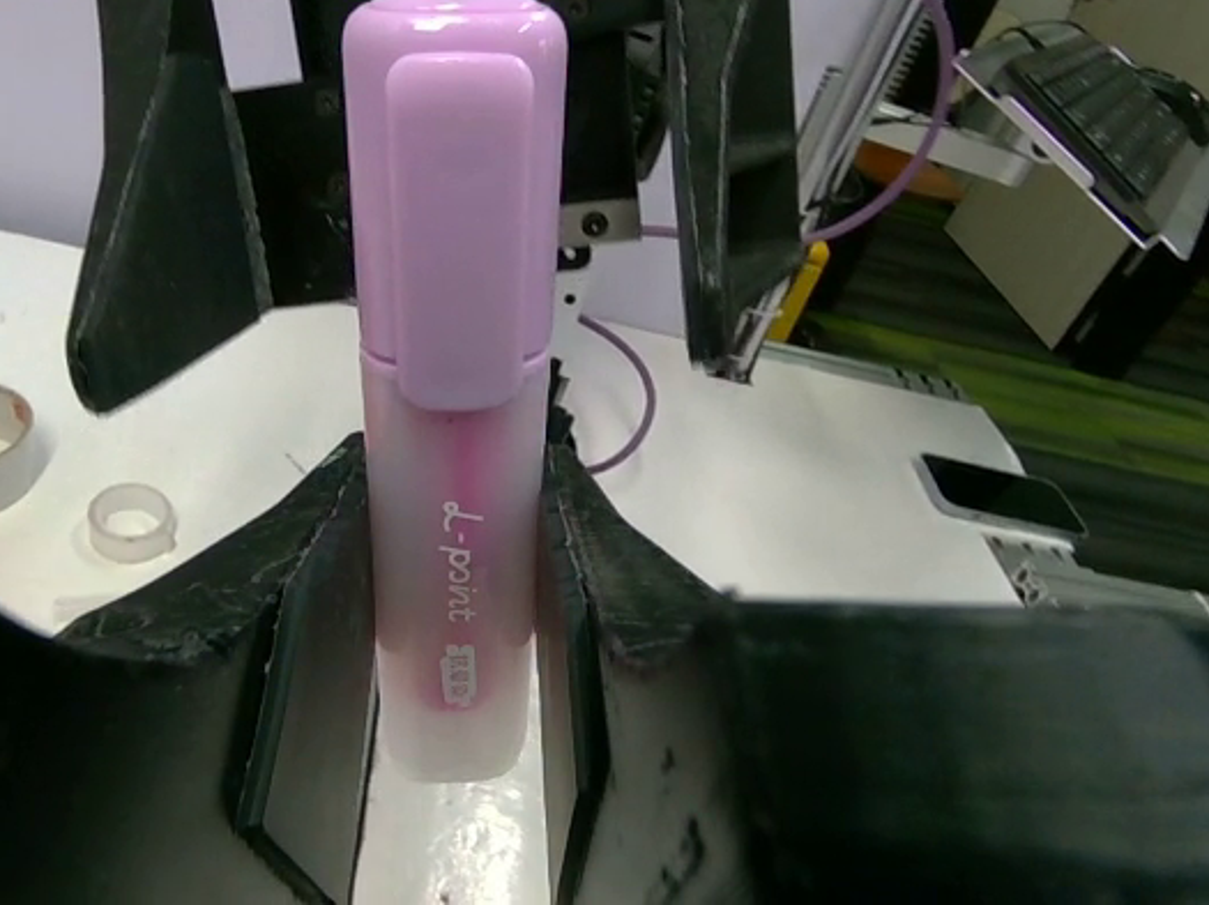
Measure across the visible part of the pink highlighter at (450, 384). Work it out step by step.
Physical size ≈ 2.3 cm
Edges: (365, 384), (546, 384)
Size in the image = 546 − 365 = 181 px
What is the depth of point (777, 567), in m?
0.70
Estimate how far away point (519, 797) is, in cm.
49.3
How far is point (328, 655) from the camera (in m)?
0.10
